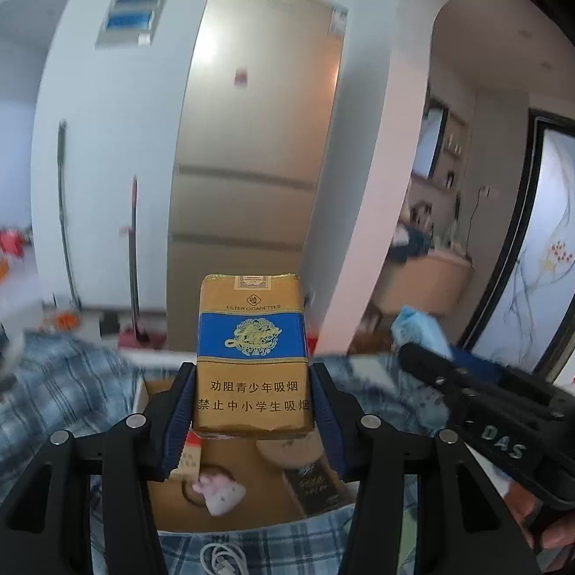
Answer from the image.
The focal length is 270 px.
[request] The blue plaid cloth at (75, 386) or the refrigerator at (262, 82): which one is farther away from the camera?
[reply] the refrigerator
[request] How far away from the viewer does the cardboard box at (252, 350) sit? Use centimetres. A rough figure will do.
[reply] Its depth is about 12 cm.
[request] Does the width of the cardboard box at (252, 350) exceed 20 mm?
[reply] Yes
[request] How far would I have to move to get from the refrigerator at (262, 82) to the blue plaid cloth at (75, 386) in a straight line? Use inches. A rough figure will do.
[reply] I get 38 in.
